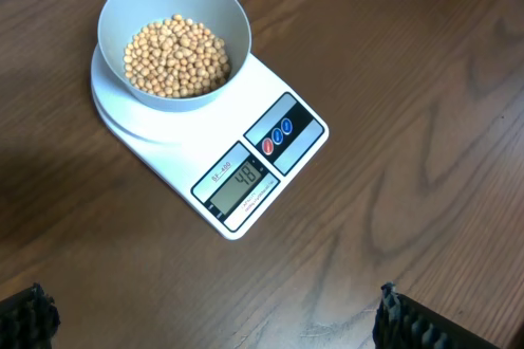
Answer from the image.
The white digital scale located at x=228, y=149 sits 0.23 m from the gripper's fingertips.
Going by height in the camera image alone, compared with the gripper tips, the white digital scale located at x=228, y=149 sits higher.
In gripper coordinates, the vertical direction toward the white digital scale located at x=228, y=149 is down.
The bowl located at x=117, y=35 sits 0.27 m from the gripper's fingertips.
